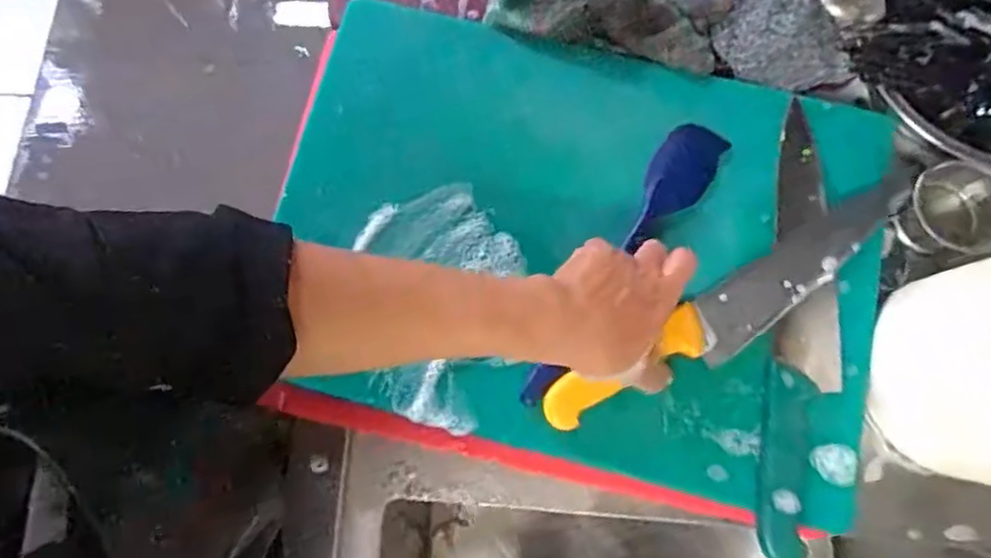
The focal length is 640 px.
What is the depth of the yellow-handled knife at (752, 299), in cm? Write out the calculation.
Edge pixels: (546, 422), (912, 186)
Actual span across the line of sight ~ 34.4 cm
Span in the image = sqrt((912 - 546)**2 + (422 - 186)**2) = 435 px
Depth = focal length * actual span / span in the image = 640 * 34.4 / 435 = 50.6 cm
